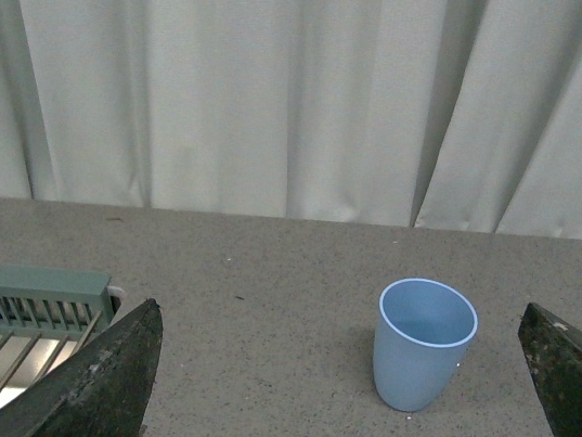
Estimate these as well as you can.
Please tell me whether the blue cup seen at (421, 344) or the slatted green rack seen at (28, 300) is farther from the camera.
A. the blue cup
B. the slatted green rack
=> B.
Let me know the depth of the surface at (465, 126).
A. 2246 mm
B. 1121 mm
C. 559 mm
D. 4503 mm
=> C.
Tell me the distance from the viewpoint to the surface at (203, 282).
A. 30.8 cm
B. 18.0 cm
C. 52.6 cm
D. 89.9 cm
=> C.
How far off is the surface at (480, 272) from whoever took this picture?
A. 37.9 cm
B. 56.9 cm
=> B.
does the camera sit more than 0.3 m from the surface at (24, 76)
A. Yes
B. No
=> A.
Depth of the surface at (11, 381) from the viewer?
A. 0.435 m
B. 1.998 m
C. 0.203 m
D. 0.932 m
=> A.
